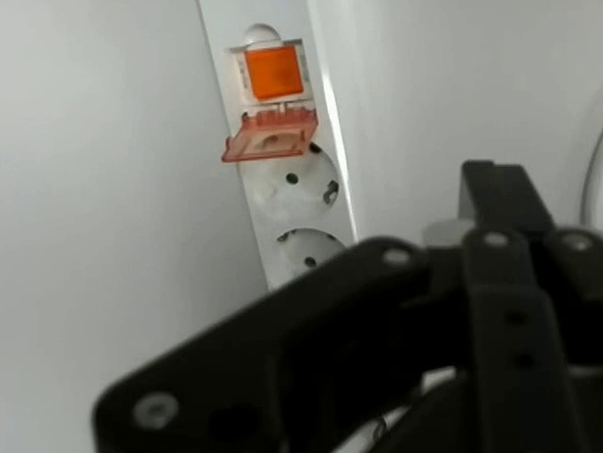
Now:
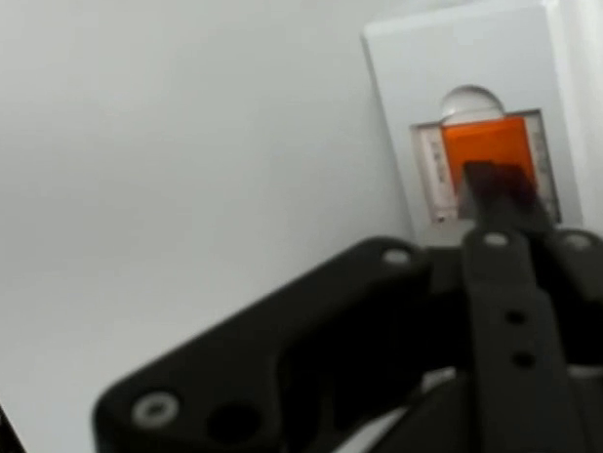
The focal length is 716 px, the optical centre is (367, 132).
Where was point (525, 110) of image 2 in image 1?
[293, 40]
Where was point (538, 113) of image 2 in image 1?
[300, 42]
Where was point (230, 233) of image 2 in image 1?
[98, 141]
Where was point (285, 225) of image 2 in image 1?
[140, 132]
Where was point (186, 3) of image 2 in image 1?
out of view
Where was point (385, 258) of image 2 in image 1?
on the gripper
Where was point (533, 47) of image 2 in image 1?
[296, 1]
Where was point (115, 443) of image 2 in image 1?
on the gripper
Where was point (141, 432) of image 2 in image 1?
on the gripper
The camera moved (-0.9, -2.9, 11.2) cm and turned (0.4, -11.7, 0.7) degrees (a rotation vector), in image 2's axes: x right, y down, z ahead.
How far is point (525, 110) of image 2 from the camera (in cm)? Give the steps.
Same point in image 1: (293, 40)
Lens distortion: small
Without the rotation = (293, 40) rotated by (-0.4, 11.7, -0.7) degrees = (439, 45)
Parallax in x = 439 − 525 = -86 px
Pixels from centre = 439 − 367 = 72 px
Depth = (focal length × move right − pixels from centre × move ahead) / parallax = (716 × (-0.9) − 72 × 11.2) / (-86) = (-644.4 − 806.4) / (-86) = -1450.8 / (-86) = 16.9 cm
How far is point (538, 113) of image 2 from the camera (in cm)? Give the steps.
Same point in image 1: (300, 42)
Lens distortion: small
Without the rotation = (300, 42) rotated by (-0.4, 11.7, -0.7) degrees = (446, 47)
Parallax in x = 446 − 538 = -92 px
Pixels from centre = 446 − 367 = 79 px
Depth = (focal length × move right − pixels from centre × move ahead) / parallax = (716 × (-0.9) − 79 × 11.2) / (-92) = (-644.4 − 884.8) / (-92) = -1529.2 / (-92) = 16.6 cm
